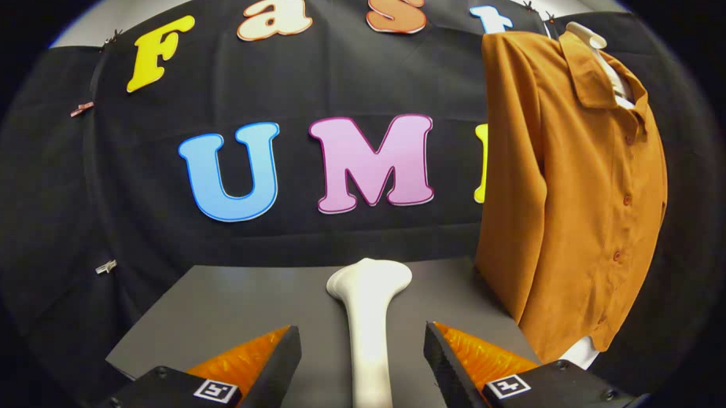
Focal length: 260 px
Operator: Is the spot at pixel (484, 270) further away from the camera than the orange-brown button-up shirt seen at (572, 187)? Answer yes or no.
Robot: Yes
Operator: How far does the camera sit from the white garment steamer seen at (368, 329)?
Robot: 21.8 centimetres from the camera.
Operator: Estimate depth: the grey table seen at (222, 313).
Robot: About 30.6 centimetres.
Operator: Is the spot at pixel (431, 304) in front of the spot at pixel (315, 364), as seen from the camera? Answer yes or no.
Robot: No
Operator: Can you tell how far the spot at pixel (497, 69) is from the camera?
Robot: Depth: 22.2 centimetres.
